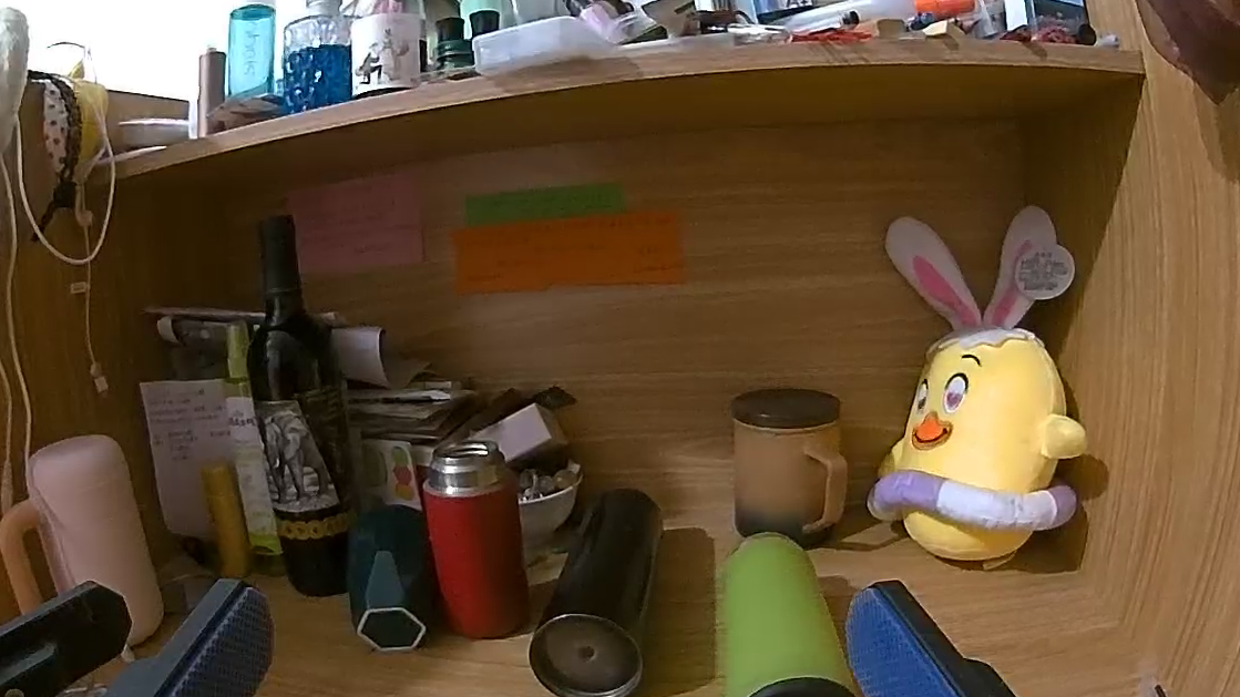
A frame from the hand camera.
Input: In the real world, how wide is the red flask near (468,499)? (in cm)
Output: ~5.9 cm
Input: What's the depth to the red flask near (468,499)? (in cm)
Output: ~41.4 cm
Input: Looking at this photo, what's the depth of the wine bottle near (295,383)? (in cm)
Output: ~47.2 cm
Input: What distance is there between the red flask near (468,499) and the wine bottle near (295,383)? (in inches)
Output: ~6.4 in
